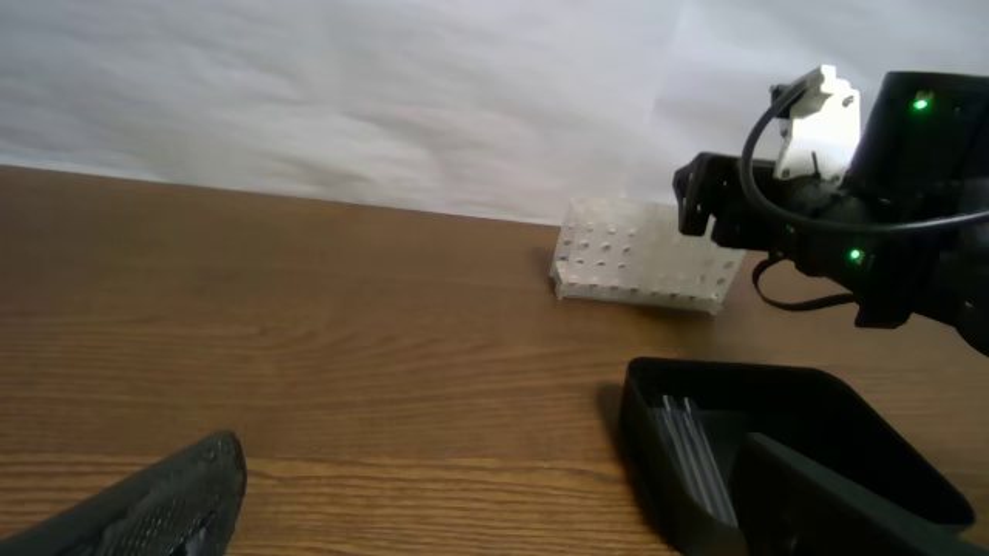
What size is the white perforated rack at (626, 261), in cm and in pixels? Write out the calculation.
Actual size ≈ 18.5 cm
Opposite edges: (556, 245), (739, 263)
Size in the image = √((739 − 556)² + (263 − 245)²) = 184 px
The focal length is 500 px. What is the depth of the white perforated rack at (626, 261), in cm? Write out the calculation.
Depth = focal length × actual size / size in the image = 500 × 18.5 / 184 = 50.3 cm
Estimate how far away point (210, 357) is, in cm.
35.7
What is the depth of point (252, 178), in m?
0.598
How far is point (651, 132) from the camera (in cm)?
61.9
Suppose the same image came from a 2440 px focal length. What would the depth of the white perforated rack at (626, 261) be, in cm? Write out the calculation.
Depth = focal length × actual size / size in the image = 2440 × 18.5 / 184 = 245.3 cm
